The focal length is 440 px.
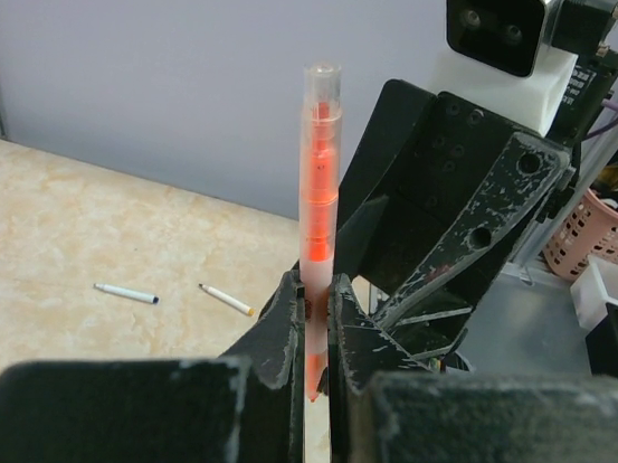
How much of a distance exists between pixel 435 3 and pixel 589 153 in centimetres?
35.3

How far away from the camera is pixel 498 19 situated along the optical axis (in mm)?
162

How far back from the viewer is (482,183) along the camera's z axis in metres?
0.169

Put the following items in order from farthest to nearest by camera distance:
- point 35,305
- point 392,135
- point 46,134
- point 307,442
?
point 46,134 → point 35,305 → point 392,135 → point 307,442

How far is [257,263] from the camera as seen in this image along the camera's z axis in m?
0.683

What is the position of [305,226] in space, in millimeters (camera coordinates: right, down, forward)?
(-1, -1, 115)

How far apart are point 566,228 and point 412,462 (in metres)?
0.917

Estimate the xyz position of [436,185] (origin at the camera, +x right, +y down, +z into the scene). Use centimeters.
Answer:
(5.8, -2.1, 19.7)

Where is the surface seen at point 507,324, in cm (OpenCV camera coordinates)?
(32.4, 15.2, 70.2)

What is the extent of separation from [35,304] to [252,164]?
405 millimetres

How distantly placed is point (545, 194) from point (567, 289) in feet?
2.520

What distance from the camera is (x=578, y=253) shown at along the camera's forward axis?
31.16 inches

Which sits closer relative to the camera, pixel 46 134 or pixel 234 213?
pixel 234 213

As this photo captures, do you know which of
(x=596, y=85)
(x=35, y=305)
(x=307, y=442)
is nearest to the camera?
(x=307, y=442)

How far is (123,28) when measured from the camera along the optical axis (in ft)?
2.220

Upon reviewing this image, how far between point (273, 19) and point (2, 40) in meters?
0.457

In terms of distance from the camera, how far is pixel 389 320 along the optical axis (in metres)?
0.161

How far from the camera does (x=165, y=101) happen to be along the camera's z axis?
74.2 cm

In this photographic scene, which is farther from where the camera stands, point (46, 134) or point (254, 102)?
point (46, 134)

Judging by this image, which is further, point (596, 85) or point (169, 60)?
point (169, 60)

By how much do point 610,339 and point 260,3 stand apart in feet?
2.350

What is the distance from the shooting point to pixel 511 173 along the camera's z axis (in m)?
0.164

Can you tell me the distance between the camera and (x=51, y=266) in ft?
1.925
